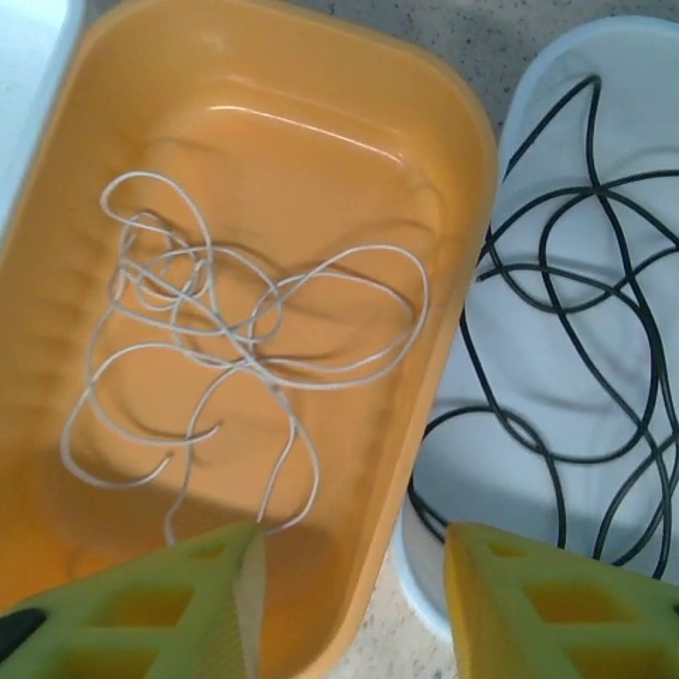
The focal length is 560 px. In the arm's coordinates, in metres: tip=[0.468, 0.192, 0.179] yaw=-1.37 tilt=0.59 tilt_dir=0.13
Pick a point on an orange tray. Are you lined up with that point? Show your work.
Orange tray: at (317, 115)
Going straight down, the gripper lands at: (338, 466)
Offset right in the picture ≈ -0.009 m
Offset up in the picture ≈ 0.158 m
Picture right, in the arm's axes = (cos(yaw), sin(yaw)) = (cos(-1.37), sin(-1.37)) = (0.199, -0.980)
Picture up, in the arm's axes = (-sin(yaw), cos(yaw)) = (0.980, 0.199)
Move = offset right · picture right + offset up · picture up = -0.009 · (0.199, -0.980) + 0.158 · (0.980, 0.199) = (0.153, 0.040) m
New position = tip + move = (0.468, 0.192) + (0.153, 0.040) = (0.621, 0.232) m
Distance to move = √(0.153² + 0.040²) = 0.158 m
Lined up (within 0.02 m)? 0.158 ≥ 0.02, so no
